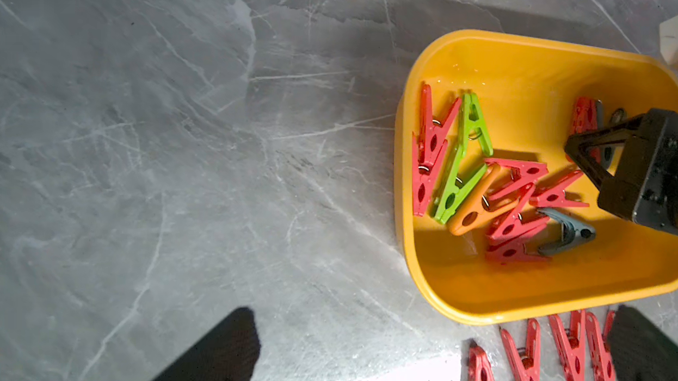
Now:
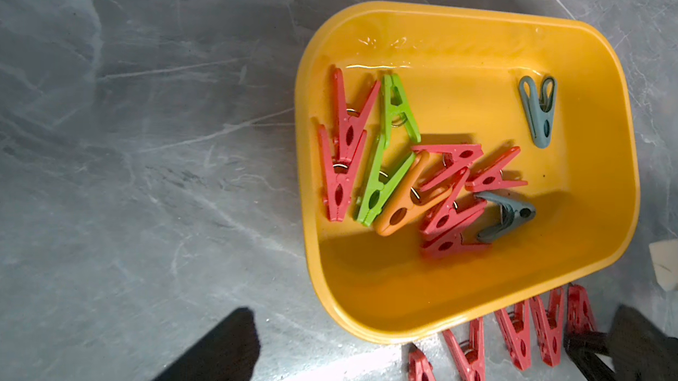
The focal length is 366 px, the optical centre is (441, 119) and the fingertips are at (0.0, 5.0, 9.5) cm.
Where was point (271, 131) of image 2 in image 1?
[369, 133]
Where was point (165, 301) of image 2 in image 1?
[280, 263]
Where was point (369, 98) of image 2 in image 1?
[451, 112]
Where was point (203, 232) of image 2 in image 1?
[312, 210]
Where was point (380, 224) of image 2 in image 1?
[453, 223]
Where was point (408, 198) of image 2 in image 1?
[479, 203]
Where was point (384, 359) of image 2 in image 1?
[447, 349]
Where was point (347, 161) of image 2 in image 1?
[430, 164]
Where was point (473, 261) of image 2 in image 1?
[534, 270]
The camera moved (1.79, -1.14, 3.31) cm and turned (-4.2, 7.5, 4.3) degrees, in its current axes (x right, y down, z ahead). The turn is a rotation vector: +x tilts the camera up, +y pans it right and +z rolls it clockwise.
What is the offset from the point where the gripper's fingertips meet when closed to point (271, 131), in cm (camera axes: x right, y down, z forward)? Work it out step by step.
Same point in image 1: (369, 133)
Lens distortion: small
Corrected for the turn = (369, 133) rotated by (4.2, -7.5, -4.3) degrees = (318, 114)
Parallax in x = 318 - 271 = 47 px
Pixels from centre = 318 - 441 = -123 px
Depth = (focal length * move right - pixels from centre * move ahead) / parallax = (366 * 1.79 - (-123) * 3.31) / 47 = (655.14 - (-407.13)) / 47 = 1062.27 / 47 = 22.6 cm
Right of the camera = (x - centre x) * depth / focal length = (271 - 441) * 22.6 / 366 = -10.5 cm
Down from the camera = (y - centre y) * depth / focal length = (131 - 119) * 22.6 / 366 = 0.7 cm
From the fingertips = (right, down, depth) - fingertips = (-10.5, 0.7, 22.6) - (0.0, 5.0, 9.5) = (-10.5, -4.3, 13.1) cm
Between the fingers? no
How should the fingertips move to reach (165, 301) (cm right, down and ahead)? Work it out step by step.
Same point in image 1: (280, 263)
Lens distortion: small
Corrected for the turn = (280, 263) rotated by (4.2, -7.5, -4.3) degrees = (236, 255)
Parallax in x = 236 - 165 = 71 px
Pixels from centre = 236 - 441 = -205 px
Depth = (focal length * move right - pixels from centre * move ahead) / parallax = (366 * 1.79 - (-205) * 3.31) / 71 = (655.14 - (-678.55)) / 71 = 1333.69 / 71 = 18.8 cm
Right of the camera ~ -14.3 cm
Down from the camera ~ 8.8 cm
From the fingertips = (right, down, depth) - fingertips = (-14.3, 8.8, 18.8) - (0.0, 5.0, 9.5) = (-14.3, 3.8, 9.3) cm
Between the fingers? no
